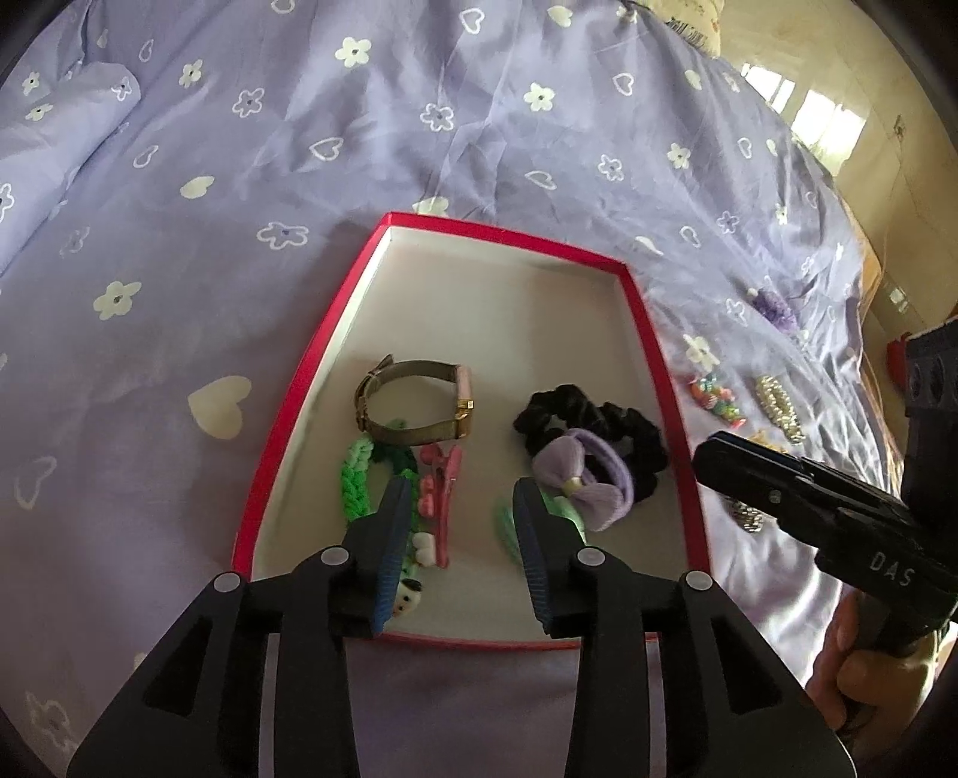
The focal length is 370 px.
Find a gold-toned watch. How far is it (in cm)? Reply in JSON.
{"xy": [387, 371], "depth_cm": 20.0}
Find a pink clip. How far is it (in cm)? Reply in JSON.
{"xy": [437, 485], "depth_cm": 15.9}
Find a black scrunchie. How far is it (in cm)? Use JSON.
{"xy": [614, 422], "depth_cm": 19.4}
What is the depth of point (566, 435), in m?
0.173
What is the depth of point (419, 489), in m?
0.159
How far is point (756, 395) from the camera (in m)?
0.277
